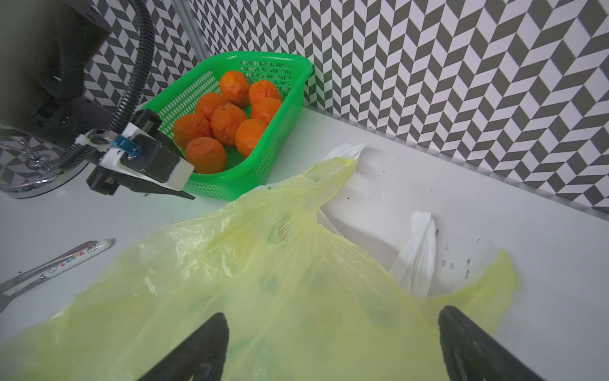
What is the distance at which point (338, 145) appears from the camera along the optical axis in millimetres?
446

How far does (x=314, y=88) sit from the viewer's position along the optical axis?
521 mm

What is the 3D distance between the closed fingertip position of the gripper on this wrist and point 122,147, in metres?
0.223

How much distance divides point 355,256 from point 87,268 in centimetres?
40.8

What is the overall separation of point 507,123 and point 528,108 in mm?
31

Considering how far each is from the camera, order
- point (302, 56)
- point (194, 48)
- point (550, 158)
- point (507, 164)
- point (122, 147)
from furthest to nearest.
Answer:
point (194, 48) > point (302, 56) > point (507, 164) > point (550, 158) > point (122, 147)

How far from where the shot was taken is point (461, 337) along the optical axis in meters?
0.079

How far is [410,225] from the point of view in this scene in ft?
1.132

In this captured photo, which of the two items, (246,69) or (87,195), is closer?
(87,195)

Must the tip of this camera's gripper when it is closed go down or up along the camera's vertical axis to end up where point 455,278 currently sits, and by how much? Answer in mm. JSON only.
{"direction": "down", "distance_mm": 51}

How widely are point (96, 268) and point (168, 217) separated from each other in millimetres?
113

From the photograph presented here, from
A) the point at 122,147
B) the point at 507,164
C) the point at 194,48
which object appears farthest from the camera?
the point at 194,48

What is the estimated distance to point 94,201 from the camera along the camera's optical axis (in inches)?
15.72

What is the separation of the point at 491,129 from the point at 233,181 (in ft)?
1.400

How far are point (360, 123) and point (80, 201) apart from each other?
1.919 feet

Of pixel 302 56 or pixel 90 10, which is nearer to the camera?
pixel 90 10

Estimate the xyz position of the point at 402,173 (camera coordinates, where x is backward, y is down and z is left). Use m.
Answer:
(-0.402, -0.045, -0.157)

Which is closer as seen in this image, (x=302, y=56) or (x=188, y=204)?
(x=188, y=204)

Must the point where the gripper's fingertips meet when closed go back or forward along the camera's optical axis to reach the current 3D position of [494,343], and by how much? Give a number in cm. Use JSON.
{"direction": "back", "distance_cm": 2.4}

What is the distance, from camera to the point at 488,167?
1.297 ft

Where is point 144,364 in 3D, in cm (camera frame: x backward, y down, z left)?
(-24.1, 17.5, 20.0)

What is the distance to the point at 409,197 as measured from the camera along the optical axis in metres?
0.375

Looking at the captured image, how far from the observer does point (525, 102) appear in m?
0.306

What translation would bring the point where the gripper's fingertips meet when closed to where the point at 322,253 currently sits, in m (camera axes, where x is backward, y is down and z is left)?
(-0.220, 0.024, -0.005)

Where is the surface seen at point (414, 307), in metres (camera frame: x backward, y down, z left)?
(-0.270, 0.127, -0.120)

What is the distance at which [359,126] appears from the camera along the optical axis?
1.648 ft

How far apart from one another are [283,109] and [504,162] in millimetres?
403
